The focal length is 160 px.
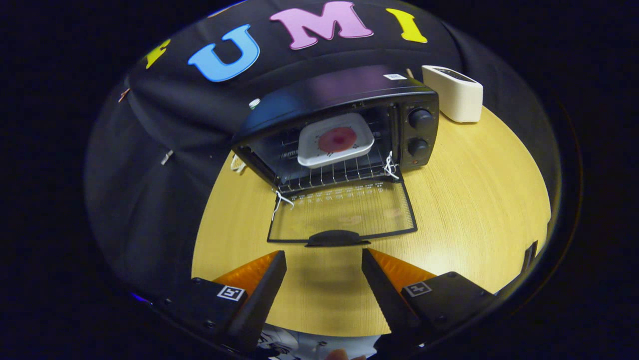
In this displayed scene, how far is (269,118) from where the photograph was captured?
216 millimetres

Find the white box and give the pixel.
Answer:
(457, 92)

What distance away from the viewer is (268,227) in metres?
0.342

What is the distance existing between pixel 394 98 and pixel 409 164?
0.535 ft

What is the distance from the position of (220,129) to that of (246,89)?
0.250 metres

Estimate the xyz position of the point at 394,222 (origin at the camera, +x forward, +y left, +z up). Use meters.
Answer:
(0.264, -0.124, -0.072)

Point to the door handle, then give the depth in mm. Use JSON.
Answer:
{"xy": [337, 238], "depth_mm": 249}

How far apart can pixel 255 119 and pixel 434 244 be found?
0.384 metres

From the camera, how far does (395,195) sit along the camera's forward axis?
29.1cm

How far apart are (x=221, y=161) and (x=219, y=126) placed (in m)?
0.212

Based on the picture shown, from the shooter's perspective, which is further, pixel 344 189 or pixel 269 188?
pixel 269 188

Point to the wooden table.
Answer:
(474, 199)

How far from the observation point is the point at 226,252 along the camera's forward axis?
13.47 inches

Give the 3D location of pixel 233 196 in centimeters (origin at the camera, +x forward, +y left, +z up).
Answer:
(44.5, 27.4, -3.6)

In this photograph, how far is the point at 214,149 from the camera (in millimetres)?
672

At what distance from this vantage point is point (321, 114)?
0.183m

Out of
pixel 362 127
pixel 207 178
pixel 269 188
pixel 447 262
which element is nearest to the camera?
pixel 447 262

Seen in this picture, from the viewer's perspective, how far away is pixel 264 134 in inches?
8.18

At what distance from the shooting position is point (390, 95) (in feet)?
0.516

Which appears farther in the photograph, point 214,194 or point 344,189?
point 214,194
